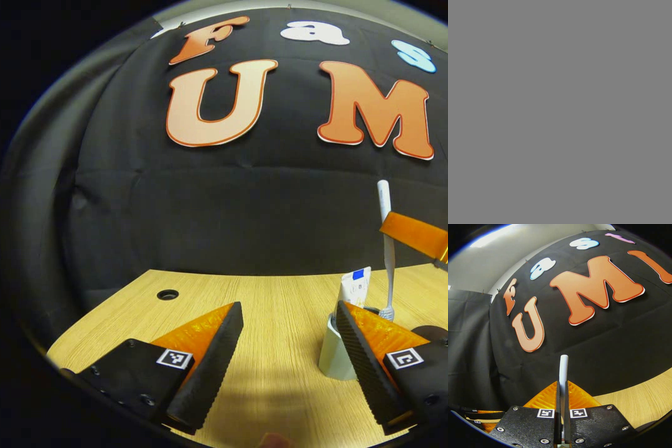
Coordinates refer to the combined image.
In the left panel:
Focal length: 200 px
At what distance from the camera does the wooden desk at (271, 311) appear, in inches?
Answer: About 14.8 in.
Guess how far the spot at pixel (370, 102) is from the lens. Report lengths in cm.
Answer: Approximately 32.4 cm.
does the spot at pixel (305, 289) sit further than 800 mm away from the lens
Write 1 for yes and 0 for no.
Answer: 0
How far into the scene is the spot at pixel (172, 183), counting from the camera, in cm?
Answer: Approximately 52.9 cm.
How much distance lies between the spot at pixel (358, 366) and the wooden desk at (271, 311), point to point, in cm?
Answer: It's about 33.8 cm.
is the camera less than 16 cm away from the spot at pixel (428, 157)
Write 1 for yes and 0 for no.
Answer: 0
